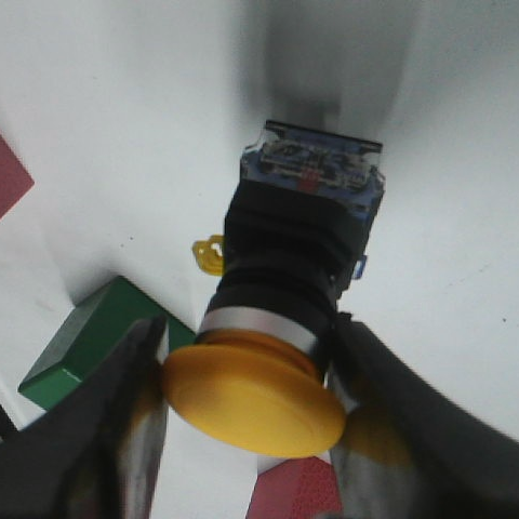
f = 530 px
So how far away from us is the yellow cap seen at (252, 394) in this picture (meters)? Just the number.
0.096
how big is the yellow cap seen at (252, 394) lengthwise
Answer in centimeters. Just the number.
3.6
